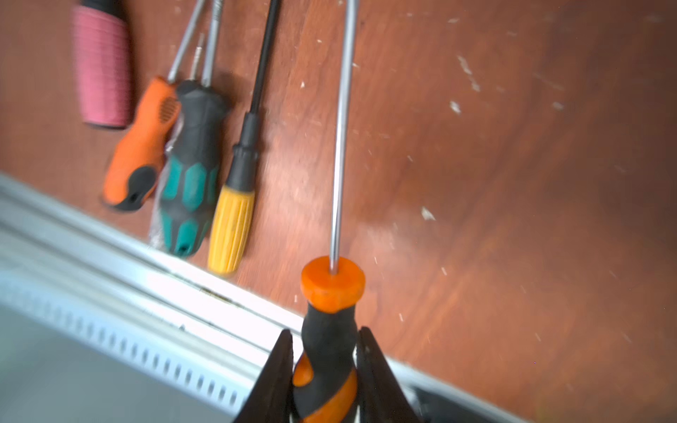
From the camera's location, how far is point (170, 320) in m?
0.199

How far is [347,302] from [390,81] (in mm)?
105

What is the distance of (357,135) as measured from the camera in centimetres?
13.3

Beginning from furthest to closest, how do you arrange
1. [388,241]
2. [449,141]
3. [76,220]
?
[76,220] > [388,241] > [449,141]

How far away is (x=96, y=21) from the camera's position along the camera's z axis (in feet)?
0.402

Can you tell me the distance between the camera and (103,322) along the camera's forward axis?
0.691ft

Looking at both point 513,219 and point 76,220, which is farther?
point 76,220

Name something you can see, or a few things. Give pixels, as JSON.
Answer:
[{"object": "screwdriver", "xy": [331, 289]}]

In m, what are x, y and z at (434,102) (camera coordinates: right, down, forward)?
(0.054, -0.051, 0.123)

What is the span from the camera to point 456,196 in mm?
135

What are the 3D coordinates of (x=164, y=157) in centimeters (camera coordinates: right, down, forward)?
(-10.4, -3.0, 15.0)

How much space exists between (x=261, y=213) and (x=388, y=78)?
10.6 centimetres

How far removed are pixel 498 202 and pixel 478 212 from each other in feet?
0.036

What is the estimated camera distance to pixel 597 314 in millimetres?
145

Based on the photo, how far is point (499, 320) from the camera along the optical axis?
0.512 ft

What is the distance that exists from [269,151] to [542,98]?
0.144m

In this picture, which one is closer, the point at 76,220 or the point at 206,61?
the point at 206,61

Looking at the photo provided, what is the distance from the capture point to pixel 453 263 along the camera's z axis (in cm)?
14.8
